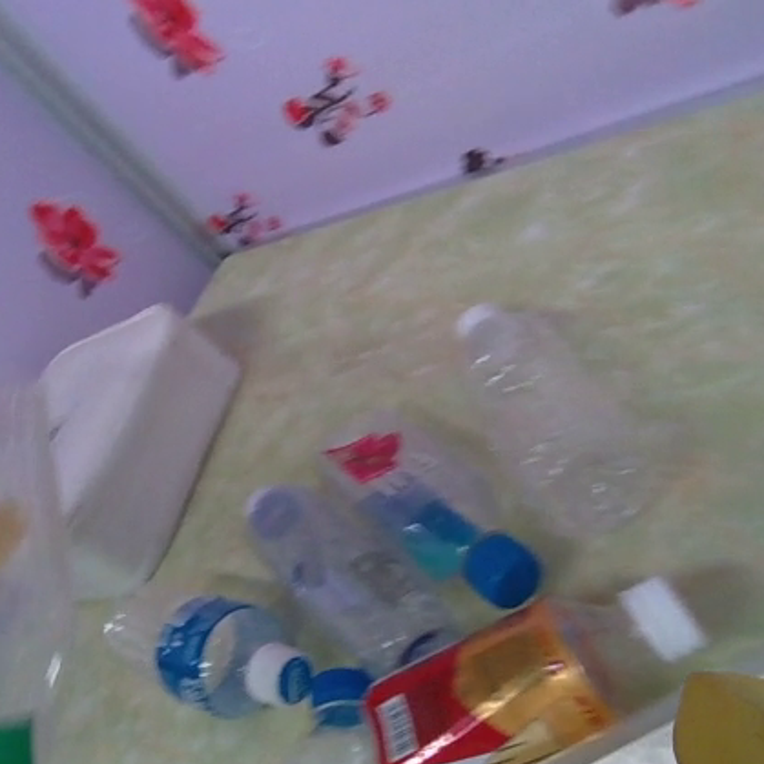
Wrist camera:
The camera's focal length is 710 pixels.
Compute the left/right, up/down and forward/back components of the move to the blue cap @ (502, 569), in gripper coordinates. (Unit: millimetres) In the end effector's own frame, reaching the blue cap @ (502, 569) takes a move of 85 mm right, 112 mm down and 191 mm forward.
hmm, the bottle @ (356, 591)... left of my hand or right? Right, I think.
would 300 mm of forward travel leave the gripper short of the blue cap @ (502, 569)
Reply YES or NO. NO
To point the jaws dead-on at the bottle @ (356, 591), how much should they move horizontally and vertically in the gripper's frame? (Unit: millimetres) In the tool frame, pointing the fingers straight at the bottle @ (356, 591) calls for a shift of 23 mm right and 144 mm down.
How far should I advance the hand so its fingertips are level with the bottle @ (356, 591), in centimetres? 21.9 cm ahead.
